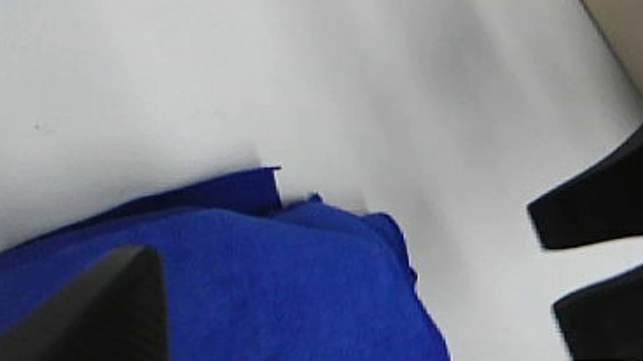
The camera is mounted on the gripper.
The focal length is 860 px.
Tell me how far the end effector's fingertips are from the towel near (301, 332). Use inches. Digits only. 9.7
